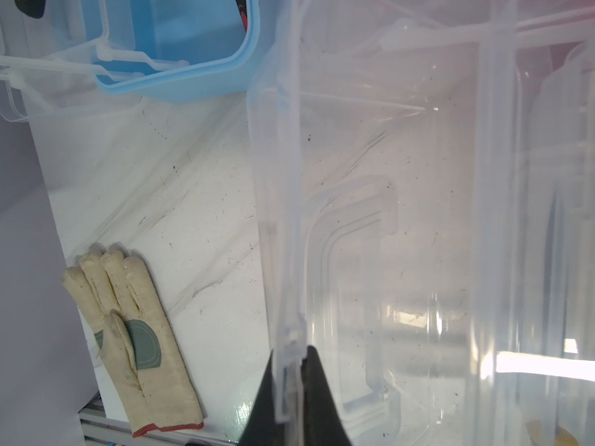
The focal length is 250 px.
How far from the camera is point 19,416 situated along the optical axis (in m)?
0.334

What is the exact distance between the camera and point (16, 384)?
0.326m

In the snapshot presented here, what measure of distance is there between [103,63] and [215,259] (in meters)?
0.190

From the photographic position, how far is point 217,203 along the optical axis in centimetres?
27.6

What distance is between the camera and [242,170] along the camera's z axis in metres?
0.261

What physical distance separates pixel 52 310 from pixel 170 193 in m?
0.256

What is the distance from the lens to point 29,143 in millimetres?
349

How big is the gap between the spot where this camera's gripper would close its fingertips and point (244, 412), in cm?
27.9

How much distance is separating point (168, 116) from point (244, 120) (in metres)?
0.095

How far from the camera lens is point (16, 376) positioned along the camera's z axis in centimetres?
32.6

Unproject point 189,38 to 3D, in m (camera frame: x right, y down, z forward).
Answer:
(-0.111, -0.177, 0.254)

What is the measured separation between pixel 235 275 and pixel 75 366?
12.66 inches

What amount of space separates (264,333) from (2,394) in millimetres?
345

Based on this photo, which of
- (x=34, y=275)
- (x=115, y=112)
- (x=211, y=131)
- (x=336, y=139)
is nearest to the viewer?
(x=336, y=139)

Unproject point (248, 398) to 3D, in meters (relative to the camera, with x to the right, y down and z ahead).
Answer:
(-0.058, 0.198, 0.303)

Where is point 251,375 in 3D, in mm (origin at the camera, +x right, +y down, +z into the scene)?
(-55, 168, 297)

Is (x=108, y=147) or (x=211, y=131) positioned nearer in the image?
(x=211, y=131)

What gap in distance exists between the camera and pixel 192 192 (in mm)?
283

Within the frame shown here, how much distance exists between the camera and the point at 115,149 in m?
0.308

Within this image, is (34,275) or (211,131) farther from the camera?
(34,275)

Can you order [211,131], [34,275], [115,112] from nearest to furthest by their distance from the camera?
1. [211,131]
2. [115,112]
3. [34,275]

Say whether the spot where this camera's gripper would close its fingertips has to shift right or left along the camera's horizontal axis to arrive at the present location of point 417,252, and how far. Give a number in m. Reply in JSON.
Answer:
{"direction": "right", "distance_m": 0.098}

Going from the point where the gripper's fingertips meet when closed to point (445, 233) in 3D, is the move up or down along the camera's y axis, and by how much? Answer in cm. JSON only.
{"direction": "up", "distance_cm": 4.1}

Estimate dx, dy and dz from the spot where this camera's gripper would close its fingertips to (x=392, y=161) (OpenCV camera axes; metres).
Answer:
(0.077, -0.097, 0.109)

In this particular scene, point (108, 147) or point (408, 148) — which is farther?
point (108, 147)

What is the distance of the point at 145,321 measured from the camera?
0.322 meters

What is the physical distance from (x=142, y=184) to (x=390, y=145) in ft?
0.926
